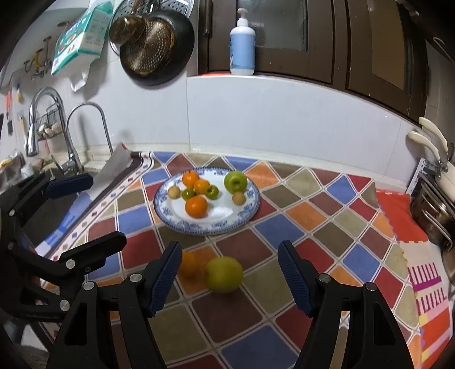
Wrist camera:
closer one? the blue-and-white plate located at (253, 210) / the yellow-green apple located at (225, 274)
yellow-green apple

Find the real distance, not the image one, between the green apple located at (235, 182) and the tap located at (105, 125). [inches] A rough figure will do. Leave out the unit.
15

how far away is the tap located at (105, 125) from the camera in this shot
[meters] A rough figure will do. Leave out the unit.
0.36

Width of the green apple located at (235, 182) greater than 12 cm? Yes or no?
no

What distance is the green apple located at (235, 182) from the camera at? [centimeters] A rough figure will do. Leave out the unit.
35

